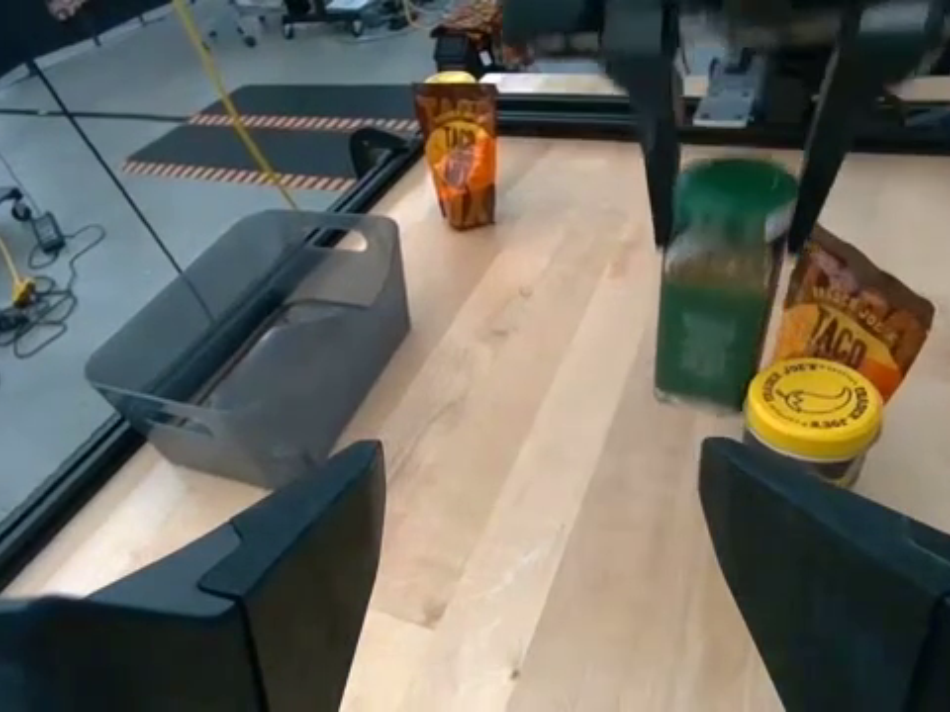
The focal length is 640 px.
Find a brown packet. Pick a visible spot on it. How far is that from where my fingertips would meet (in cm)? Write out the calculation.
Where the fingertips would meet: pixel (536, 474), depth ≈ 11.0 cm
Brown packet: pixel (456, 107), depth ≈ 54.0 cm
Forward = object depth − fingertip depth = 54.0 − 11.0 = 43.0 cm
Right of the fingertips ≈ -2.7 cm
Down from the fingertips ≈ -23.4 cm
Total distance = √(forward² + right² + down²) = √(43.0² + (-2.7)² + (-23.4)²) = 49.0 cm
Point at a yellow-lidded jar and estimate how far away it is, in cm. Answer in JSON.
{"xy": [812, 406], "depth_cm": 24.9}
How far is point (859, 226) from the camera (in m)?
0.510
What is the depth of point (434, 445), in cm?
40.6
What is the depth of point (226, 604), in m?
0.056
